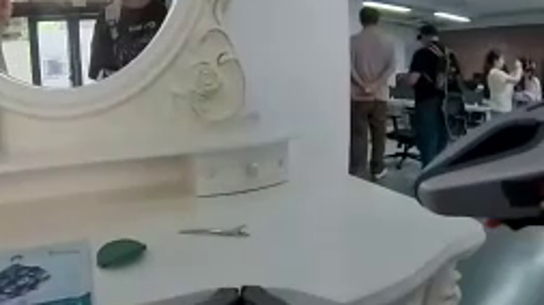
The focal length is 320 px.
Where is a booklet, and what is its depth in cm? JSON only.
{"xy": [31, 288], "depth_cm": 26.2}
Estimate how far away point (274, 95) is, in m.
0.691
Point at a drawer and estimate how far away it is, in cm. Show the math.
Pixel: (250, 166)
Opposite edges: (192, 178), (287, 162)
Size in pixels = √((287 − 192)² + (178 − 162)²) = 96 px
Actual size ≈ 17.0 cm
Distance = focal length × actual size / size in pixels = 320 × 17.0 / 96 = 56.7 cm
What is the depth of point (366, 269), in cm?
31.1
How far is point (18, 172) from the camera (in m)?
0.491
